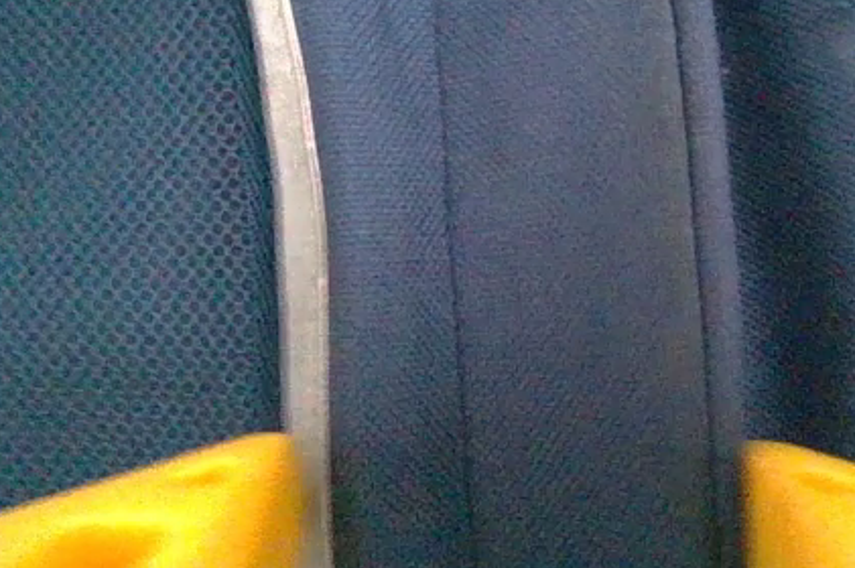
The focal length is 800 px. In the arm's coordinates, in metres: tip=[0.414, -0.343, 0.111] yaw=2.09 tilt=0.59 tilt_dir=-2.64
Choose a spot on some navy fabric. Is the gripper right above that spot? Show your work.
Navy fabric: at (78, 313)
Going straight down, the gripper lands at: (514, 467)
Gap right in the image ≈ -0.054 m
Gap up in the image ≈ 0.019 m
Image right, in the arm's axes = (cos(yaw), sin(yaw)) = (cos(2.09), sin(2.09)) = (-0.496, 0.868)
Image up, in the arm's axes = (-sin(yaw), cos(yaw)) = (-0.868, -0.496)
Move = gap right · image right + gap up · image up = -0.054 · (-0.496, 0.868) + 0.019 · (-0.868, -0.496) = (0.010, -0.056) m
New position = tip + move = (0.414, -0.343) + (0.010, -0.056) = (0.424, -0.399) m
Distance to move = √(0.010² + (-0.056)²) = 0.057 m
Lined up (within 0.02 m)? 0.057 ≥ 0.02, so no
